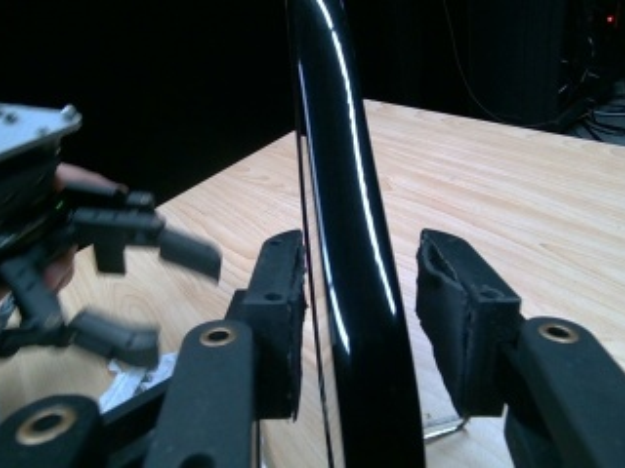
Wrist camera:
Question: Camera distance of point [43, 211]? (in centimetres)
Answer: 22.5 cm

Question: Tell me how far into the scene point [297, 190] sits, measured from the camera. (in centimetres)
Answer: 52.3 cm

Question: Which is at a greater distance from the camera, point [84, 303] or point [391, 336]?
Answer: Point [84, 303]

Question: How far into the scene is point [122, 162], counting from the camera? (in centimetres)
Answer: 88.1 cm

Question: What is the distance between the camera and point [469, 351]? (in centimetres)
Answer: 7.4 cm

Question: Estimate how far point [469, 351] lies from point [368, 359] in the physical scene. (in centimetres)
Answer: 2.0 cm

Question: Say the depth of point [368, 359]. (in centimetres)
Answer: 6.9 cm

